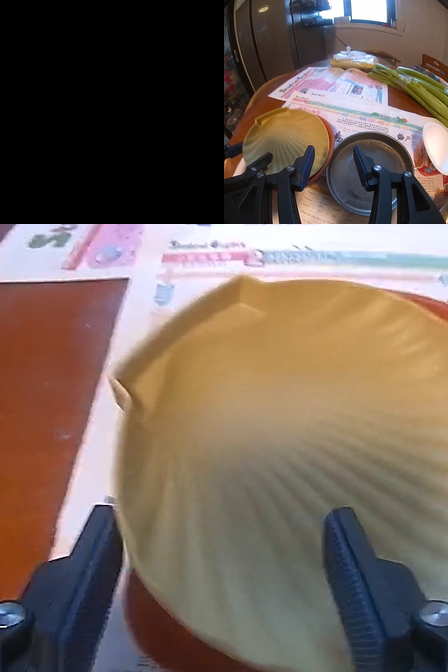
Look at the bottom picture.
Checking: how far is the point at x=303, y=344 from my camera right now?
17.8 centimetres
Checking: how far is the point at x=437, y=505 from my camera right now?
14.8 centimetres
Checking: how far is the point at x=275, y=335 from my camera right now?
17.8 centimetres
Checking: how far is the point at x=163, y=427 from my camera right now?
15.2 centimetres
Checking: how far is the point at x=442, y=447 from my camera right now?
15.7 centimetres
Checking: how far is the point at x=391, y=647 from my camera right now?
7.4 centimetres
